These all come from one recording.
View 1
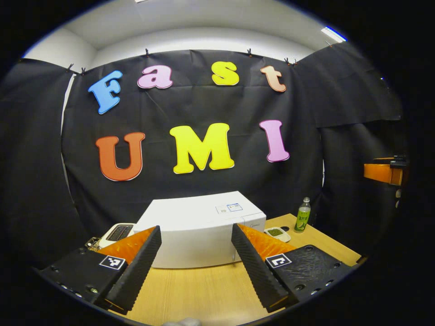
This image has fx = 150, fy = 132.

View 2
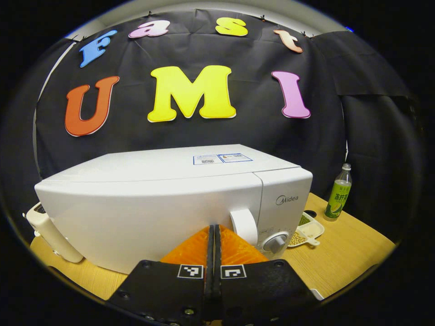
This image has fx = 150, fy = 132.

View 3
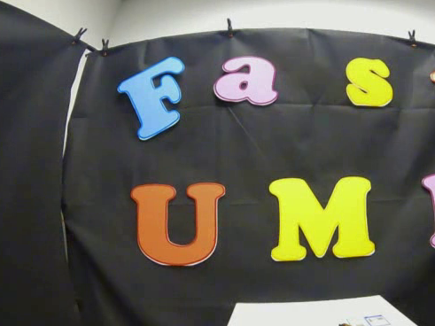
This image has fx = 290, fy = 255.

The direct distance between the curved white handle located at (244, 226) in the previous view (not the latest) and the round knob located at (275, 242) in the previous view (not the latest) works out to 8.4cm.
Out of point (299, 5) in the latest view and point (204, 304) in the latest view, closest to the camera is point (204, 304) in the latest view.
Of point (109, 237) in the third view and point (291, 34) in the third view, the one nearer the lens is point (109, 237) in the third view.
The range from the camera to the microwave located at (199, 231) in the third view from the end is 34.1cm.
